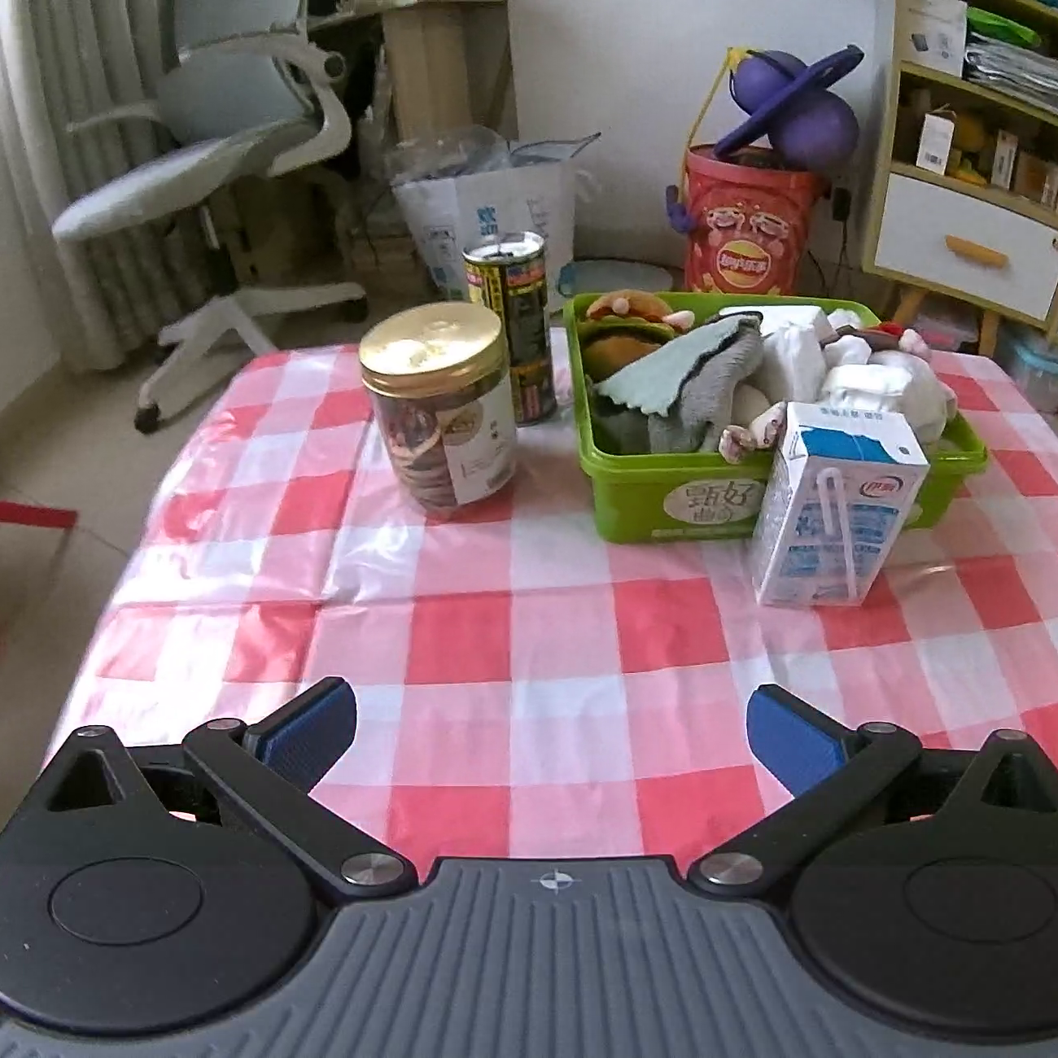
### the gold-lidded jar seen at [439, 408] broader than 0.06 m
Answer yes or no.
yes

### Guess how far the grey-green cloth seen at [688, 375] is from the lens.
0.298 m

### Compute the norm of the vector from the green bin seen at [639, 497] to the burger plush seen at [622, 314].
0.144 m

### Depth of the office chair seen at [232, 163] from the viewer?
0.750 m

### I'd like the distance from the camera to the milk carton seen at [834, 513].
0.261 m

